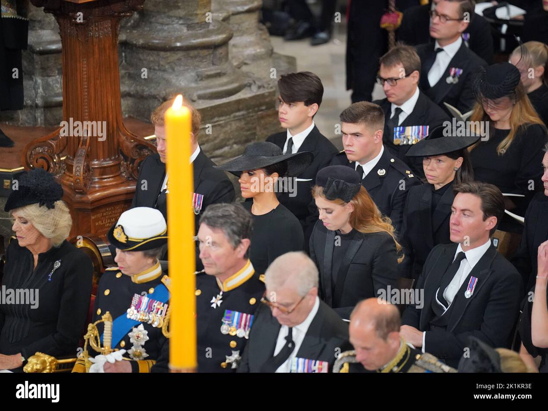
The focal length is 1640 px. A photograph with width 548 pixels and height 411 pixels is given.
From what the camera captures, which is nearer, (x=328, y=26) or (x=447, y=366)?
(x=447, y=366)

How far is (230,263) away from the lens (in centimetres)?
616

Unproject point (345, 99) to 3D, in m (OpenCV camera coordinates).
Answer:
(0.70, -1.04, 16.03)

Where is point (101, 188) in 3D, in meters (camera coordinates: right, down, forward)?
(-0.99, -0.10, 9.41)

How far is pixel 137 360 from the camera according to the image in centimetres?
647

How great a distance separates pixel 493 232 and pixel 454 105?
4.17 metres

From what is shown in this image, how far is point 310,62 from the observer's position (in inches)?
724

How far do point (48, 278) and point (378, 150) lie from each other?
2171 mm

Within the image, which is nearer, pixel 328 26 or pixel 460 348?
pixel 460 348

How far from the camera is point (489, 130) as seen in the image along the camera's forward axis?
920 centimetres

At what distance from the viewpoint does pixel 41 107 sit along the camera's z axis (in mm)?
11656

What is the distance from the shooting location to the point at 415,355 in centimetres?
549

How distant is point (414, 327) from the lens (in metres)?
7.05

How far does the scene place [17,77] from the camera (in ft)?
35.4

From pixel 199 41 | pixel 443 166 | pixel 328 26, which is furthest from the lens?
pixel 328 26

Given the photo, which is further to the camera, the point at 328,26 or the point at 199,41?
the point at 328,26

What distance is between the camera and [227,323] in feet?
20.3

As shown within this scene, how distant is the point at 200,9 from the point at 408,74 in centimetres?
272

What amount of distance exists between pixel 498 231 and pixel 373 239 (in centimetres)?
130

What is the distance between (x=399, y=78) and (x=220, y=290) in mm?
3726

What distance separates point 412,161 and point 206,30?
2845mm

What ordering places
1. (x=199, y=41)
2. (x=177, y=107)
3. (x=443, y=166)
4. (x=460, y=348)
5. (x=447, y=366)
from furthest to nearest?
1. (x=199, y=41)
2. (x=443, y=166)
3. (x=460, y=348)
4. (x=447, y=366)
5. (x=177, y=107)

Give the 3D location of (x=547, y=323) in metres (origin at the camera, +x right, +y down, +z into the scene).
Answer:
(1.06, 0.46, 6.35)
